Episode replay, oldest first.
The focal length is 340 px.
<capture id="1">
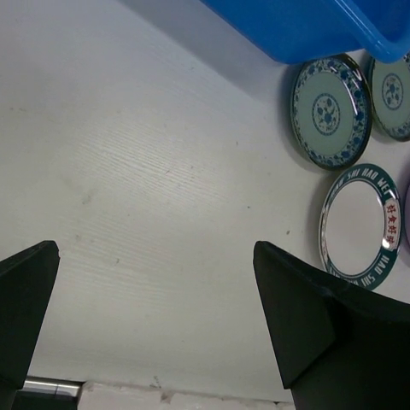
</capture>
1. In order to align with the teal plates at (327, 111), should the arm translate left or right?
right
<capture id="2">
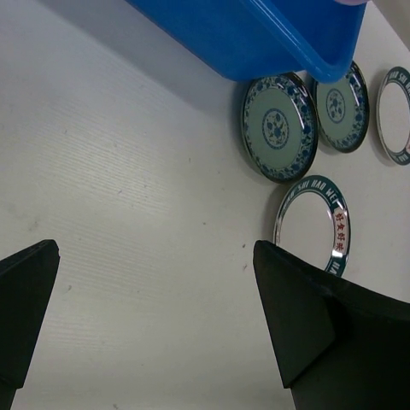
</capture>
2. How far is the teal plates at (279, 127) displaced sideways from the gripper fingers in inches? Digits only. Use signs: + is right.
+5.8
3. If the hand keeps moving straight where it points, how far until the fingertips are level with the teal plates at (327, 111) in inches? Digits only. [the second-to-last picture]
11.1
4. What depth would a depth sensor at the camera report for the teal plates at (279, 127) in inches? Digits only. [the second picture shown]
17.3
